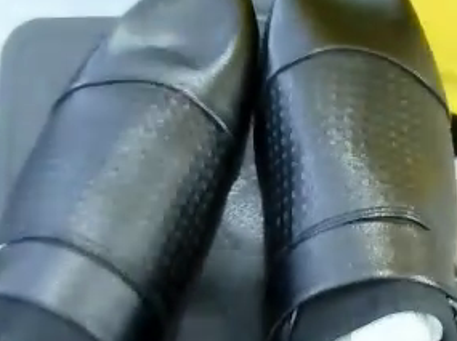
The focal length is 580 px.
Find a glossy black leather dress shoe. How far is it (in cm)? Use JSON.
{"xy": [68, 311], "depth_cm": 17.2}
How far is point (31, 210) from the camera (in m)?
0.195
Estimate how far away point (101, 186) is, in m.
0.197
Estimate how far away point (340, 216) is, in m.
0.188
